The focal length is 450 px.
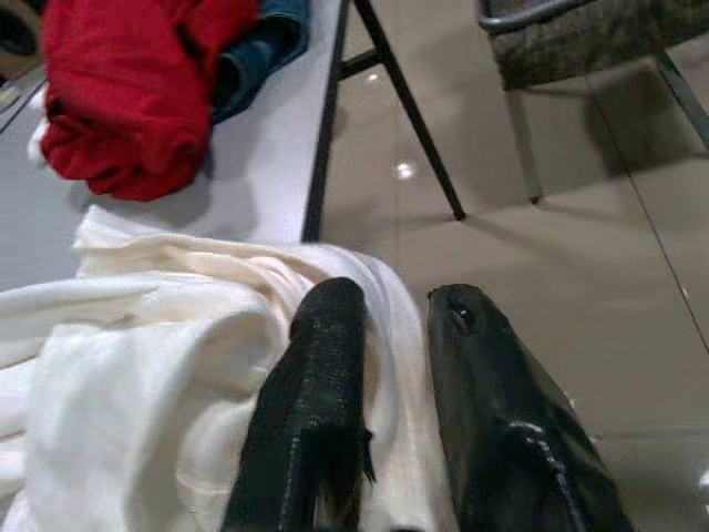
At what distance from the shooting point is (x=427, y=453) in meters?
0.08

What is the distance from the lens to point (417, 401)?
91 mm

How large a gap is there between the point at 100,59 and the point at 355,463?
12.66 inches

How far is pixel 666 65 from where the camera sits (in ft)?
3.37

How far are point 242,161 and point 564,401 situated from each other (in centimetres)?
28.4

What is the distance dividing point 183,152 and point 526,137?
863 millimetres

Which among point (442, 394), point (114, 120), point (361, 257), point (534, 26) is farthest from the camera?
point (534, 26)

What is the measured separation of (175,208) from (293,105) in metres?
0.11

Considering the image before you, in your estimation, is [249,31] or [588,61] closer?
[249,31]

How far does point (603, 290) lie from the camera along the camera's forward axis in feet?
2.81

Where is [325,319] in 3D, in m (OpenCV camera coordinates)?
(-0.005, 0.009, 0.076)

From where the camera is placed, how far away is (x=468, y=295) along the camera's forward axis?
3.39 inches

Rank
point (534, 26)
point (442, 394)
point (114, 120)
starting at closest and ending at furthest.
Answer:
point (442, 394)
point (114, 120)
point (534, 26)

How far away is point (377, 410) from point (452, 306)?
1.02 inches

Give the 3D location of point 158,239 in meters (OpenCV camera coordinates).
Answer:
(-0.069, -0.009, 0.155)

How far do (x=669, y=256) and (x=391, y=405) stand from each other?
0.95 metres

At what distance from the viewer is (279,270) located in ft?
0.38

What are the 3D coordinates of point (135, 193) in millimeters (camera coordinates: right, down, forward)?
(-169, -56, 337)

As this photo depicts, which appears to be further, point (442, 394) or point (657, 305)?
point (657, 305)

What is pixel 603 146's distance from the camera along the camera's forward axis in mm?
1006

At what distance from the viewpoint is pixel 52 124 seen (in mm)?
344

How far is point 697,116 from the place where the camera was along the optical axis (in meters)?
0.93
